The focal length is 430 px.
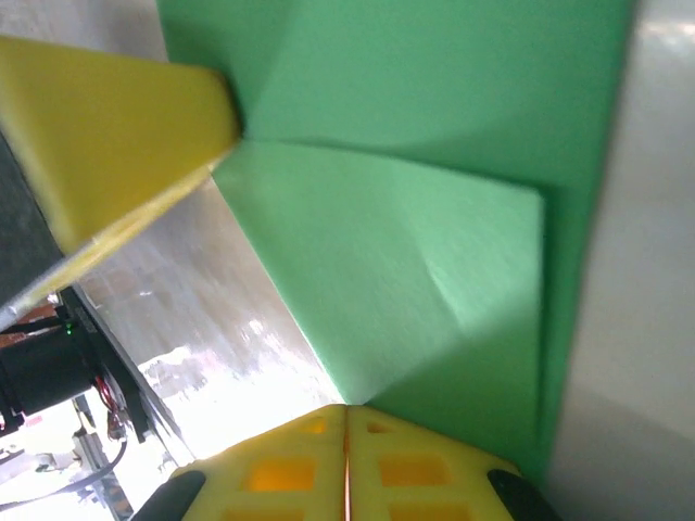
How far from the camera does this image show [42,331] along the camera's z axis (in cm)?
38.1

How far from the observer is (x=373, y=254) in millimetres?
74

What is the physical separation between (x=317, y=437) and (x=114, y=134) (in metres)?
0.062

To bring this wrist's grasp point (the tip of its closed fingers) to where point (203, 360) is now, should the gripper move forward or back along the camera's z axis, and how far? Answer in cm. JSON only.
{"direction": "forward", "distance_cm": 7.4}

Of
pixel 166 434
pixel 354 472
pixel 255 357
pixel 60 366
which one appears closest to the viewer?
pixel 354 472

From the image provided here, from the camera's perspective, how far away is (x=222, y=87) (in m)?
0.086

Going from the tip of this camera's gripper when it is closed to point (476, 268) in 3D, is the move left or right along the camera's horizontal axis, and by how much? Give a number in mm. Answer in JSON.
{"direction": "right", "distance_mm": 17}

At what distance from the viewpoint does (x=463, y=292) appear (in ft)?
0.203

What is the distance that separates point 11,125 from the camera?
0.062 metres

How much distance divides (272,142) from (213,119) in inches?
0.49

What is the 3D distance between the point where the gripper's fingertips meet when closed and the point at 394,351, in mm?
26

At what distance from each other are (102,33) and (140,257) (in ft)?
0.291

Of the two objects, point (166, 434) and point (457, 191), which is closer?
point (457, 191)

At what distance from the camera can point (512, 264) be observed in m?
0.055

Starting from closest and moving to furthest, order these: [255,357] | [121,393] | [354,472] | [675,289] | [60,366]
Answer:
1. [675,289]
2. [354,472]
3. [255,357]
4. [121,393]
5. [60,366]

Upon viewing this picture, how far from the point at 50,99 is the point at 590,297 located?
0.080m

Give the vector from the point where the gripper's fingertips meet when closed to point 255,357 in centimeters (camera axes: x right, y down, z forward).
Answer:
(-2.8, -0.8, 3.4)

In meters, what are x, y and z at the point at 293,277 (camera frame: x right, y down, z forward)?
(-0.012, 0.003, 0.095)

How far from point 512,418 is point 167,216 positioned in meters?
0.123

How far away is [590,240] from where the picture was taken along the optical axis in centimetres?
4.7

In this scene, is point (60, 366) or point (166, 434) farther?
point (60, 366)

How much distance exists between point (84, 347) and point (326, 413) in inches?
13.65

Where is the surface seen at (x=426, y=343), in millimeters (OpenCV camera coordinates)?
(13, 13, 71)

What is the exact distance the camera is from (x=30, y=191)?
0.065m

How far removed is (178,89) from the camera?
0.259ft

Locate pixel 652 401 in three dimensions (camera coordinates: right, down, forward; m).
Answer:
(0.034, 0.015, 0.047)

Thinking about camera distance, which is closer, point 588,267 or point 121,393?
point 588,267
